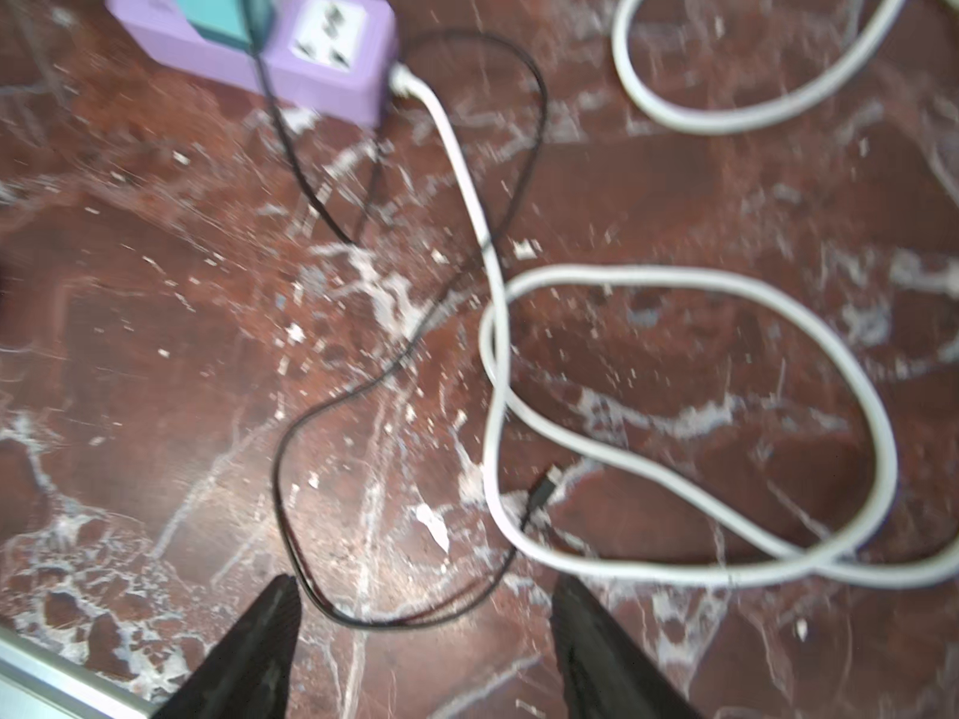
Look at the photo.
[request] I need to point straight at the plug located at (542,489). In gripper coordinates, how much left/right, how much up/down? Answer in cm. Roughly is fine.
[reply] 7 cm to the right and 7 cm down
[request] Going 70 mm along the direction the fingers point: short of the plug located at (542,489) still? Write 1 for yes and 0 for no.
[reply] 1
